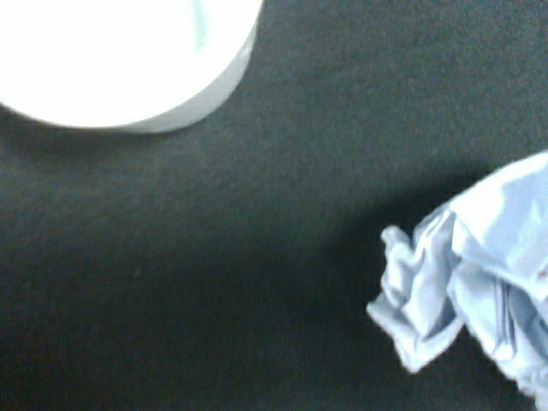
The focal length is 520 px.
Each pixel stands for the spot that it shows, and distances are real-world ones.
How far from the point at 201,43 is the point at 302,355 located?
3.62 inches

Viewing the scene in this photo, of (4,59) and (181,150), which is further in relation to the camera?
(181,150)

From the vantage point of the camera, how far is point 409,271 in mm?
117

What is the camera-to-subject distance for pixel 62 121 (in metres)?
0.097

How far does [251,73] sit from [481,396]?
0.111m

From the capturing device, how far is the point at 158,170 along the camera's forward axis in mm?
148

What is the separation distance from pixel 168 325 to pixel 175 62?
0.074 meters

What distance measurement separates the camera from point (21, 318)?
0.148 metres

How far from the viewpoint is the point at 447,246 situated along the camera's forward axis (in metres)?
0.115

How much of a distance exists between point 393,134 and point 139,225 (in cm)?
7.6

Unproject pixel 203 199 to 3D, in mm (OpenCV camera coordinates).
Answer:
(-20, -2, 148)

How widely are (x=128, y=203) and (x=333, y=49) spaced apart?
0.238ft

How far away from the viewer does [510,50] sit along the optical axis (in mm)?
147

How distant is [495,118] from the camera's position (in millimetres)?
147

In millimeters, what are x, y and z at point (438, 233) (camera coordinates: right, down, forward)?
(36, 6, 113)

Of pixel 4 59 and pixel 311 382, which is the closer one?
pixel 4 59

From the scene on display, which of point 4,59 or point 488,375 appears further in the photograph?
point 488,375

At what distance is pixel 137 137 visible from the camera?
148 mm

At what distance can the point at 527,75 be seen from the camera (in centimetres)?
14.7

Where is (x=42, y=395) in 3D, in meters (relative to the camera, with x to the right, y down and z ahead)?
(-0.066, 0.053, 0.148)

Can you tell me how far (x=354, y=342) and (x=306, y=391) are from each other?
0.064ft
